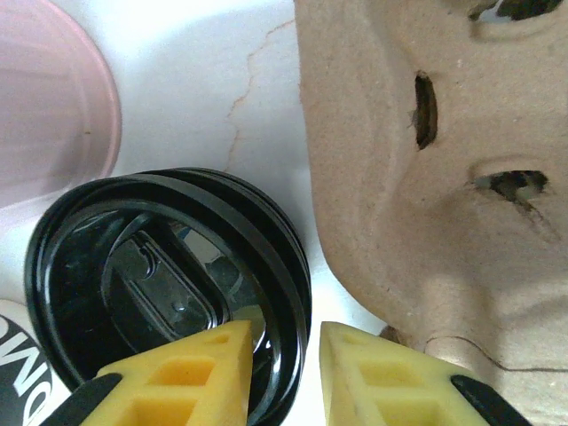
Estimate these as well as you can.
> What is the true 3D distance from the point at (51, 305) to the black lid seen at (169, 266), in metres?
0.04m.
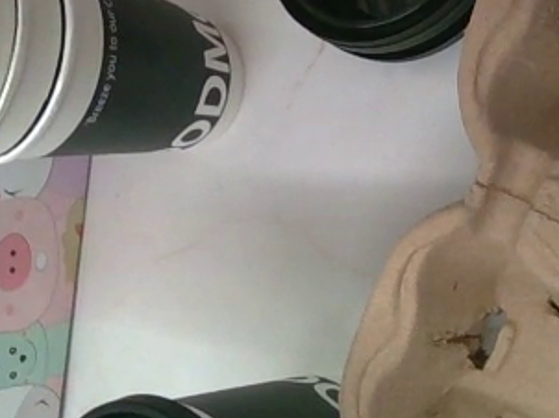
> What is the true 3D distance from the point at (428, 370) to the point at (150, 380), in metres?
0.18m.
